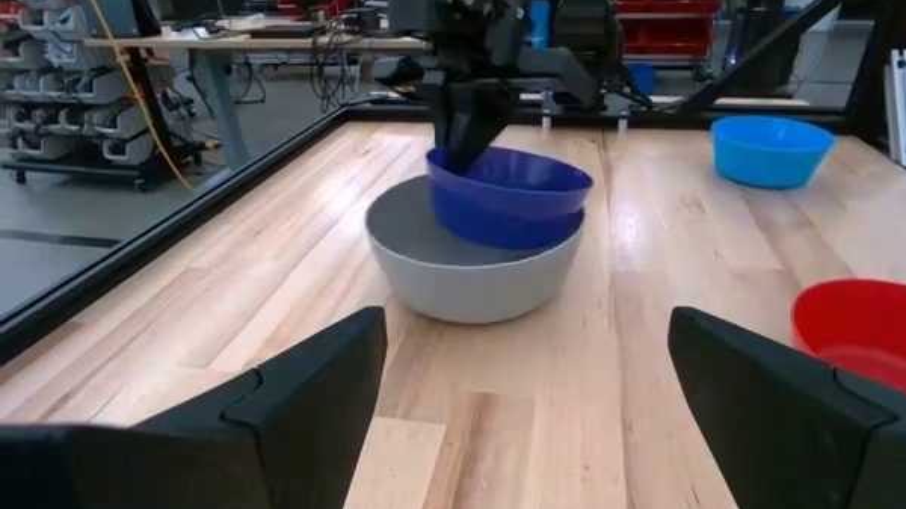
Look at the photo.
Do we move right or left to line up with the larger grey bowl seen at (471, 280)?

left

Distance from the jaw tips to the larger grey bowl seen at (471, 280) along the approach axis, in meters? Roughly is fine.

0.18

